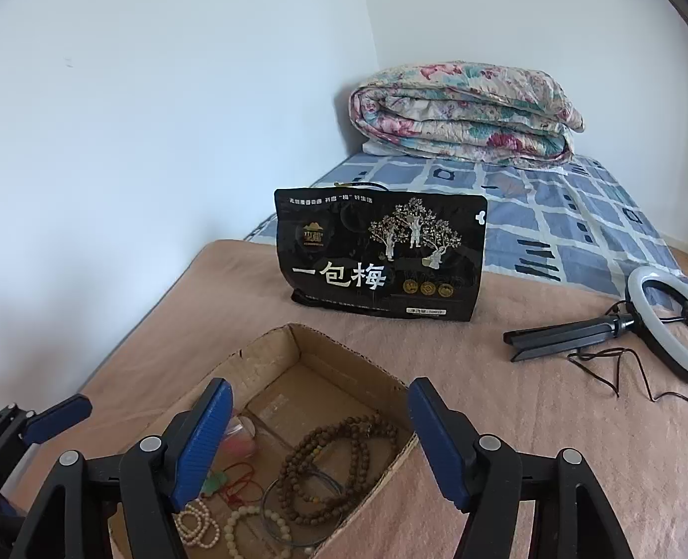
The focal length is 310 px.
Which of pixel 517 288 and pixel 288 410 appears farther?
pixel 517 288

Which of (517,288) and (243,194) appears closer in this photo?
(517,288)

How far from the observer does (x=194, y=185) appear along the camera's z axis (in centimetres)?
49.0

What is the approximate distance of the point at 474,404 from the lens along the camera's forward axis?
0.260m

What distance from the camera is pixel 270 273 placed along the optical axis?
1.523 feet

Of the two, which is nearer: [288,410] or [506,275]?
[288,410]

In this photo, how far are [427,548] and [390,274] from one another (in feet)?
0.897

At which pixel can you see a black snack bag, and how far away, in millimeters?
[384, 255], 332 millimeters

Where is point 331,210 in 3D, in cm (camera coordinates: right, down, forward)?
(-1.3, -7.5, 32.7)

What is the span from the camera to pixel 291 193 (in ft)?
1.086

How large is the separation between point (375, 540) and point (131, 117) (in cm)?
60.3

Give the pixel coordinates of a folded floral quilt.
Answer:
(466, 113)

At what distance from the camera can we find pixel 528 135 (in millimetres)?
730

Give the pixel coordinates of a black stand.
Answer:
(675, 329)

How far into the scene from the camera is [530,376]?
0.270 meters

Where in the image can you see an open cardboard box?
[342,354]

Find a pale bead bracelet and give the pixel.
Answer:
(257,536)

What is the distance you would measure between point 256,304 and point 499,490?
0.394m

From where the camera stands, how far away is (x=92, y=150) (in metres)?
0.298

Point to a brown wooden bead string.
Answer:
(337, 464)

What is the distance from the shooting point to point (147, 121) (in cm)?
36.9

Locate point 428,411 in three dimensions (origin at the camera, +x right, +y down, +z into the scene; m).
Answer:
(0.028, 0.042, 0.091)

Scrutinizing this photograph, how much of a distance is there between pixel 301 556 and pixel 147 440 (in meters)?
0.191
